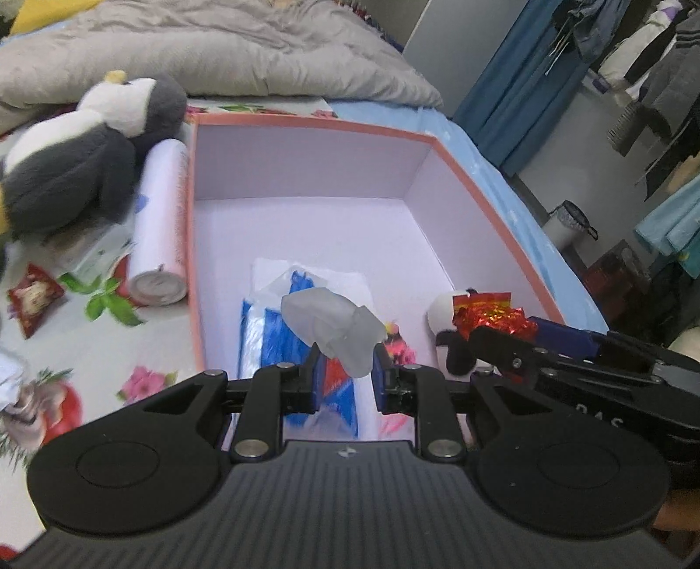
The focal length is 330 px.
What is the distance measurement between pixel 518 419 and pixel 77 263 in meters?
0.37

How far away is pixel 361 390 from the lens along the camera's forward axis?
28.7 cm

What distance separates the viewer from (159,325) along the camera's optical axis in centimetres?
26.6

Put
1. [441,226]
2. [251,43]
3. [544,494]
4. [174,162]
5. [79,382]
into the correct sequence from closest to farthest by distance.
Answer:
[544,494] < [79,382] < [174,162] < [441,226] < [251,43]

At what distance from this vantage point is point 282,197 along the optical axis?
1.343 feet

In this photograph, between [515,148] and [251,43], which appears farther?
[515,148]

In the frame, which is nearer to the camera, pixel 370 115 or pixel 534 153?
pixel 370 115

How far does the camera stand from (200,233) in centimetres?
33.6

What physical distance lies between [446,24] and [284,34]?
1.35 meters

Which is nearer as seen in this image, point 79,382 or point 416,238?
point 79,382

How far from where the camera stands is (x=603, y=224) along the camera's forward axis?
1587mm

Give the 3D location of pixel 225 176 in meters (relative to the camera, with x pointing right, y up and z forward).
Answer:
(-0.143, 0.114, 0.350)

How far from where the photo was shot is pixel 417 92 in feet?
2.46

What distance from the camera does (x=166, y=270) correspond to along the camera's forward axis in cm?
24.4

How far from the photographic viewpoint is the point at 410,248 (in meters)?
0.43

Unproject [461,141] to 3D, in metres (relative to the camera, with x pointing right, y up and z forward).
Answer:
(0.281, 0.333, 0.737)

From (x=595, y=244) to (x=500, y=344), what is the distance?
7.015 feet

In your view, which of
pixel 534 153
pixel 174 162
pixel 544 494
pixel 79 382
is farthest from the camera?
pixel 534 153

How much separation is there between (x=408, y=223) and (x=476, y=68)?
2.07 m

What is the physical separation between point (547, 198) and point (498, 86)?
0.87m

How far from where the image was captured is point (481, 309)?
0.20 meters

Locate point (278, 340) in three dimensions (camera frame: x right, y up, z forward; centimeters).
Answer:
(-5.2, -4.9, 23.6)

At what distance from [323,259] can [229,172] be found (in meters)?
0.15
